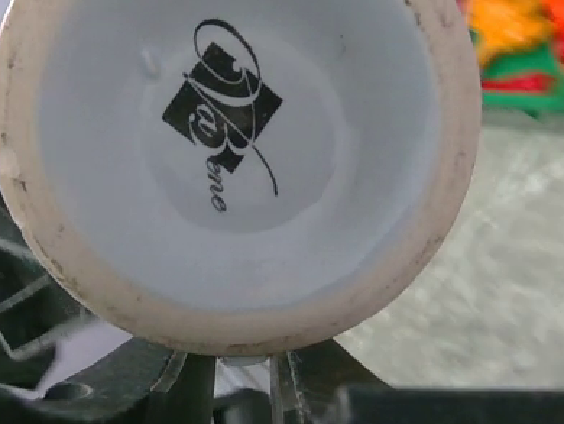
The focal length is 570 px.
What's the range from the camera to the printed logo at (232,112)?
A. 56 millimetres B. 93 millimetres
B

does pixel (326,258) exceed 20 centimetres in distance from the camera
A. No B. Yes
A

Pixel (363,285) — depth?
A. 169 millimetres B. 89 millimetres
B

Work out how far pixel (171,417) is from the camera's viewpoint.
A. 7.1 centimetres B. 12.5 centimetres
A

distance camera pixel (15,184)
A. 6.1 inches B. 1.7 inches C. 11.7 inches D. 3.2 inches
D

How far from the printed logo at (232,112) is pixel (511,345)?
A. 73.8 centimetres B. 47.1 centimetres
B

